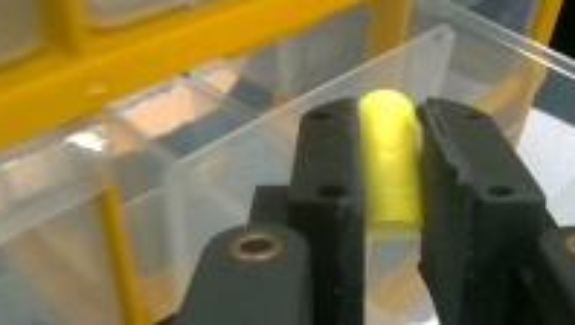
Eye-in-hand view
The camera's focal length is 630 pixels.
* **the small yellow cylinder located at (390, 158) distance from lens:** 0.105 m
* **the open drawer located at (541, 108) camera depth:** 0.198 m
* **farther from lens, the spot at pixel (222, 282) or the spot at pixel (65, 44):** the spot at pixel (65, 44)
* **the spot at pixel (347, 216) distance to camera:** 0.084 m
